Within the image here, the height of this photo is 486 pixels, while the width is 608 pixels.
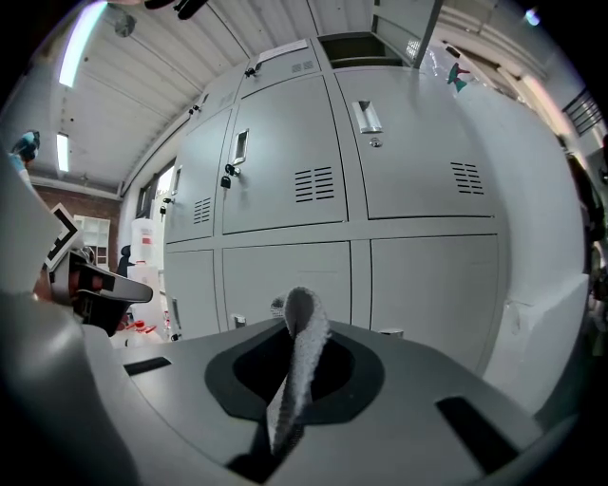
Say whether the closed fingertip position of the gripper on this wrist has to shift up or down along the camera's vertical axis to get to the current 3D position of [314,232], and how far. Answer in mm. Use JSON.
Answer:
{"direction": "up", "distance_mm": 76}

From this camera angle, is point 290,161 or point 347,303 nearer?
point 347,303

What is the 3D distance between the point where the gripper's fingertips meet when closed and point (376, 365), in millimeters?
70

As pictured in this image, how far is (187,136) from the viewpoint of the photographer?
1.300ft

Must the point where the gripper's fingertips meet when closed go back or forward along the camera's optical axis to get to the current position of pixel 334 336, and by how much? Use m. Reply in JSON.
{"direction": "back", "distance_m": 0.027}

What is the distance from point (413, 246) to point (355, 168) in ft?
0.516

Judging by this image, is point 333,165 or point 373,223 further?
point 333,165

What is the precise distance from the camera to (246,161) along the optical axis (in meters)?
0.288

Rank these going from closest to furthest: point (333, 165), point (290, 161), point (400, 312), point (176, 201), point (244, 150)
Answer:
1. point (400, 312)
2. point (333, 165)
3. point (290, 161)
4. point (244, 150)
5. point (176, 201)

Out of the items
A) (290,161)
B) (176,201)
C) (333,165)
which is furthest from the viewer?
(176,201)

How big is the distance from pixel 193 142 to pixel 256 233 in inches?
18.39

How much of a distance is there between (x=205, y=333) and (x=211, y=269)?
18.4 centimetres

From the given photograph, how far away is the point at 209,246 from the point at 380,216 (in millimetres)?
359

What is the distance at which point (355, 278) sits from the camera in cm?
21.1

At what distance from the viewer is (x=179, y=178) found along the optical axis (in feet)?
1.231

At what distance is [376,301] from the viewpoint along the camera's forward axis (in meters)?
0.200

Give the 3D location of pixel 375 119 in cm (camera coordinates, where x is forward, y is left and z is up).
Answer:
(20.8, -14.2, 24.8)

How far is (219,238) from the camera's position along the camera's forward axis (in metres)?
0.296

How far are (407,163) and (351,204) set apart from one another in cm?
12.7

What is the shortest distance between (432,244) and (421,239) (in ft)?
0.070

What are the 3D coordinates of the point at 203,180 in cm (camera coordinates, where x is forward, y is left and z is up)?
(32.9, 27.1, 17.9)

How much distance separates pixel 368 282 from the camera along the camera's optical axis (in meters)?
0.205

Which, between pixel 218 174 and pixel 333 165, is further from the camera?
pixel 218 174

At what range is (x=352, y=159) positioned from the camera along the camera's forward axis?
221 millimetres

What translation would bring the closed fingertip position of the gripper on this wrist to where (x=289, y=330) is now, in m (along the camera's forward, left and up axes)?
(-0.014, 0.002, -0.007)

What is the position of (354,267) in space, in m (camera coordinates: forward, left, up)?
(0.213, -0.080, -0.033)

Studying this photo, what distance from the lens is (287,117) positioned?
0.265m
